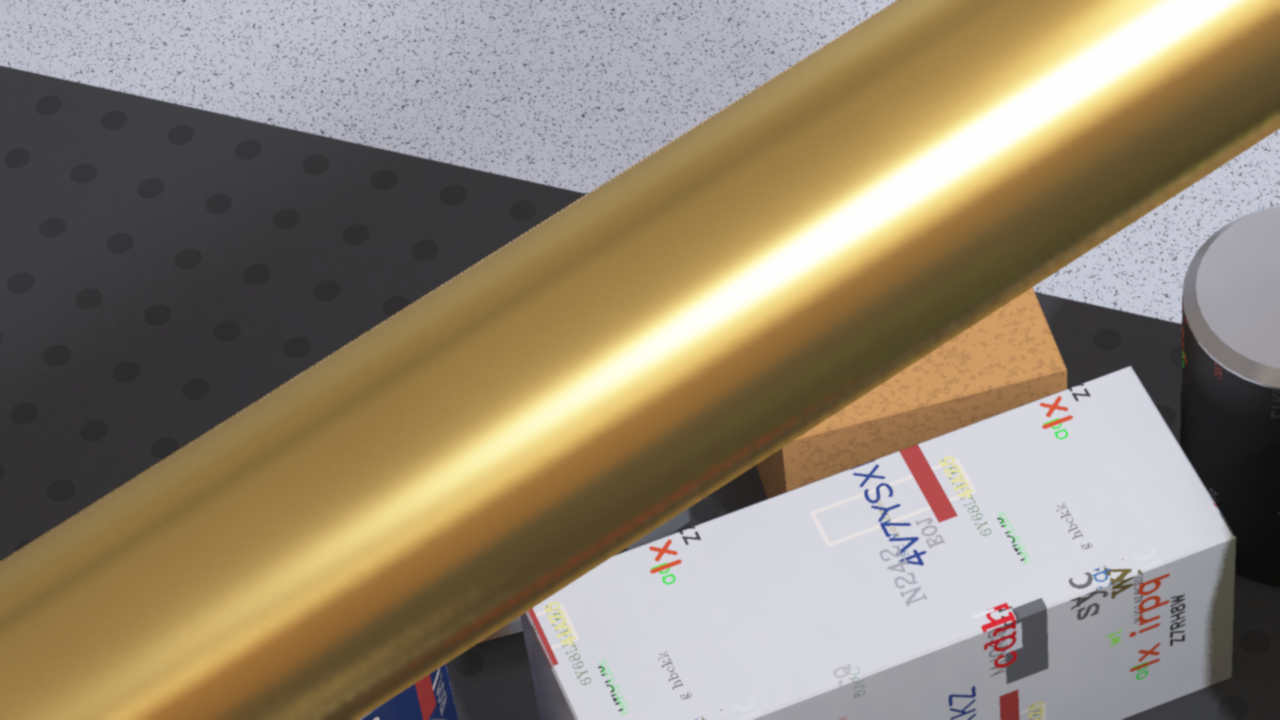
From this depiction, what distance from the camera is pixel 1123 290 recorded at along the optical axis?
235.2cm

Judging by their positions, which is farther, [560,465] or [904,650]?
[904,650]

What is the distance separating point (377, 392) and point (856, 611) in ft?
1.981

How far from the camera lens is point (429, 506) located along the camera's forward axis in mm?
688

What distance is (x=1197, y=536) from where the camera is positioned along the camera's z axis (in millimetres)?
1291

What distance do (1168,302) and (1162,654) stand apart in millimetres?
1037

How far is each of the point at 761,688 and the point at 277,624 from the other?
23.45 inches

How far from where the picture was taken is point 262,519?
0.686m

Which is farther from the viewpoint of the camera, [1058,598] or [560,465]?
[1058,598]

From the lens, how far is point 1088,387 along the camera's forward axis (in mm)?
1330

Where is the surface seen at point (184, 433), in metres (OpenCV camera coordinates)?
(-0.154, 0.025, 1.448)

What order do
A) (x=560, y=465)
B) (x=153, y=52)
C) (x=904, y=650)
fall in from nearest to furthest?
1. (x=560, y=465)
2. (x=904, y=650)
3. (x=153, y=52)

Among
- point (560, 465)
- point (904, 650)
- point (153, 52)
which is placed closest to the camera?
point (560, 465)

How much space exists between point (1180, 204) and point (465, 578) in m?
1.729

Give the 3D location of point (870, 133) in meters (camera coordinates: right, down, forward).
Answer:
(0.038, -0.037, 0.703)

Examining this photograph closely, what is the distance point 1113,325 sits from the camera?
4.730ft

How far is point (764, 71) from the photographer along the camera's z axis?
247.9 cm

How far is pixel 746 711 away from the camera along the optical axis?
4.151 ft

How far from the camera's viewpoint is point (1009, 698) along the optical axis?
1.308m

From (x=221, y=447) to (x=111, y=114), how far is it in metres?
0.861

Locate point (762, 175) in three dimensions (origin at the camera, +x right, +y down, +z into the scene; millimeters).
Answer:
(20, -30, 703)

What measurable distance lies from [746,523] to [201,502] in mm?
628
